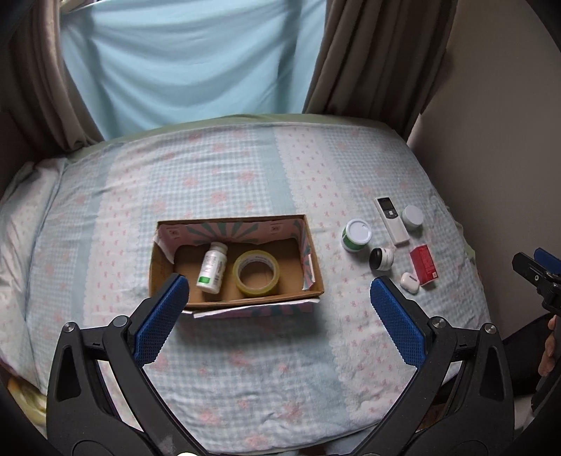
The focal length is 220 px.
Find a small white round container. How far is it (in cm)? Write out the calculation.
Pixel: (357, 233)
Edges: (346, 250), (365, 221)
Apparent size = sqrt((365 - 346)^2 + (250 - 221)^2) = 35 px
True size: about 8.5 cm
Depth = focal length * true size / apparent size = 220 * 8.5 / 35 = 53.4 cm
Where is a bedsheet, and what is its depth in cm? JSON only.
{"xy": [259, 385], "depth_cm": 32.3}
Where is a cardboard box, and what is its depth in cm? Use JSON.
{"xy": [182, 242], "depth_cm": 46.1}
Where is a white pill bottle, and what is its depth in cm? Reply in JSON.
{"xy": [209, 281], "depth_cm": 39.5}
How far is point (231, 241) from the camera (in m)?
0.48
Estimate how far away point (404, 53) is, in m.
0.62
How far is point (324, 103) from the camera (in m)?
0.84
